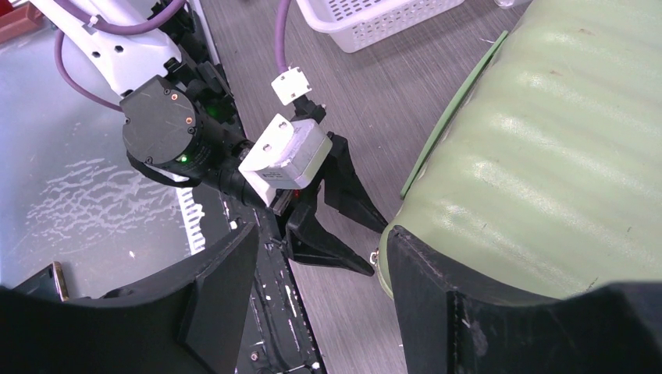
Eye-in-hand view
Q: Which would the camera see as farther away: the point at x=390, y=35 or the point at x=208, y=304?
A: the point at x=390, y=35
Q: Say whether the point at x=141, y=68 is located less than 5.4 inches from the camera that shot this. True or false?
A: false
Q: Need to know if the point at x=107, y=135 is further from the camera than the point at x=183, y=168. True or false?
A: true
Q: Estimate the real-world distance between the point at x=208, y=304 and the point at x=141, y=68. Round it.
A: ~10 inches
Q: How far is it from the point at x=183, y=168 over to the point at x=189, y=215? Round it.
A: ~11 inches
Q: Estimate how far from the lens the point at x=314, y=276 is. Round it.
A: ~17 inches
